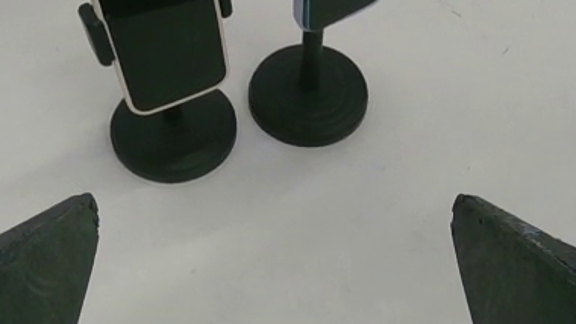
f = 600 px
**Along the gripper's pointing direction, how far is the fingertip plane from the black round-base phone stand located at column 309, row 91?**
30.1cm or so.

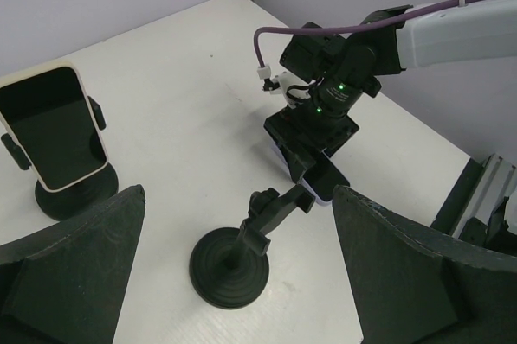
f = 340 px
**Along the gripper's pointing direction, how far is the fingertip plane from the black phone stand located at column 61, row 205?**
16.0cm or so.

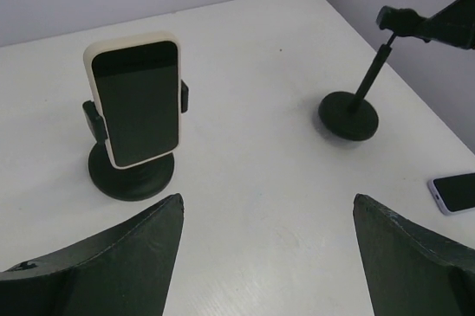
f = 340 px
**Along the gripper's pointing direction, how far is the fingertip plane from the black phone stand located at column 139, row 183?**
18.4cm or so.

